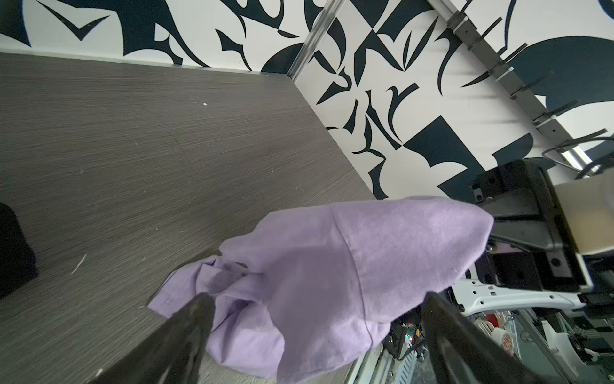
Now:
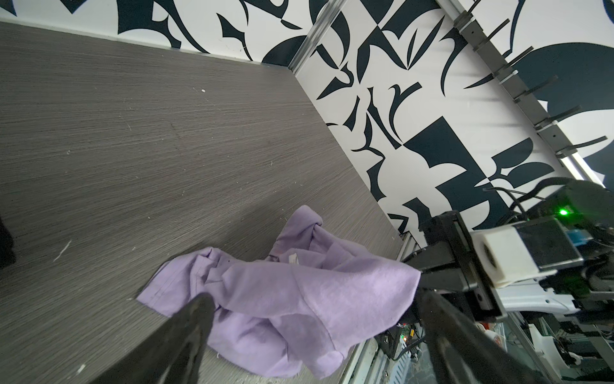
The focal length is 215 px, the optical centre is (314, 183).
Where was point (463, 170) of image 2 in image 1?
[464, 168]
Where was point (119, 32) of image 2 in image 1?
[124, 54]
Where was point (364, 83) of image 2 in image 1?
[361, 86]
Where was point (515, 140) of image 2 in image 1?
[515, 135]
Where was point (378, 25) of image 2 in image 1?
[373, 29]
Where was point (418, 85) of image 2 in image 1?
[415, 86]
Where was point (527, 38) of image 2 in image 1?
[521, 35]
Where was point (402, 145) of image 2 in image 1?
[402, 145]
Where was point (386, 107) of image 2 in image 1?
[384, 109]
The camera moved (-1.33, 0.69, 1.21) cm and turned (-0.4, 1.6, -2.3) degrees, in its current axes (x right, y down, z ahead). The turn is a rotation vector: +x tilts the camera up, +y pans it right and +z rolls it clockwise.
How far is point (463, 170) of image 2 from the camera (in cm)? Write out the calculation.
In image 1: (464, 168)
Lens distortion: small
Without the rotation = (464, 168) rotated by (0.4, -1.6, 2.3) degrees = (456, 173)
Shift in x = 456 - 463 = -7 px, too small to triangulate
Depth ≈ 63.5 cm
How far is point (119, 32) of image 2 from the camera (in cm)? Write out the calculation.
In image 1: (124, 54)
Lens distortion: small, but non-square pixels can throw off triangulation
Depth ≈ 42.4 cm
